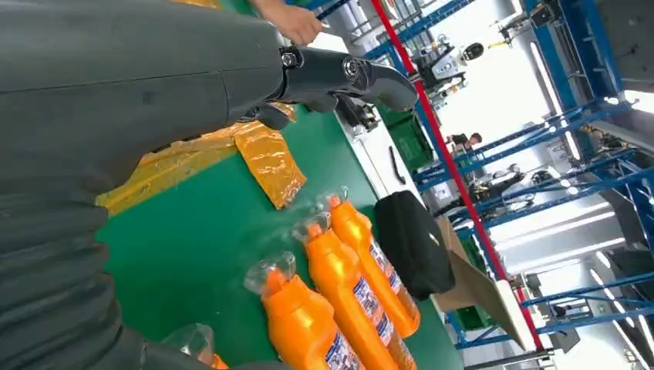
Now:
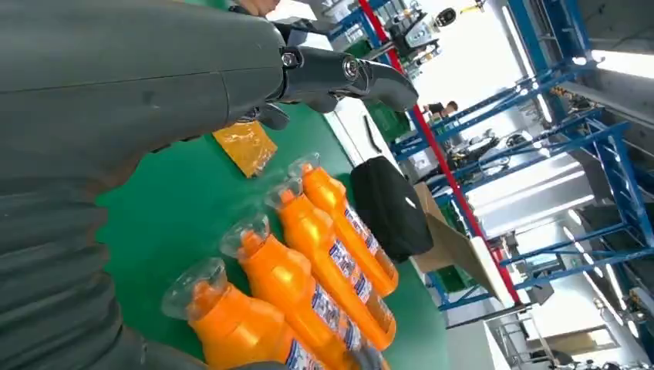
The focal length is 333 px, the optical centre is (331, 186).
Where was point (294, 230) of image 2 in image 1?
[320, 265]
